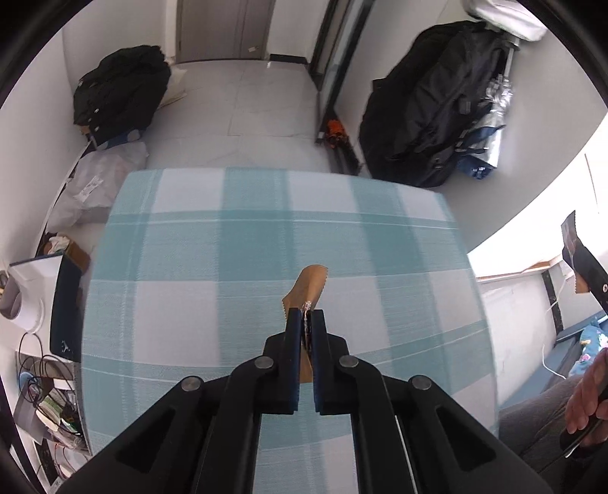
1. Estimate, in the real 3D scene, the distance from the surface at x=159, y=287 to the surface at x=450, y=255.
32.5 cm.
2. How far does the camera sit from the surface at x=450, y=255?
25.8 cm.
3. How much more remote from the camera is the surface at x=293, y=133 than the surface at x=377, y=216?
74.4 cm.
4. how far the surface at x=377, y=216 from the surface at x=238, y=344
19.8 cm.
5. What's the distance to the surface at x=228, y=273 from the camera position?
19.1 cm.
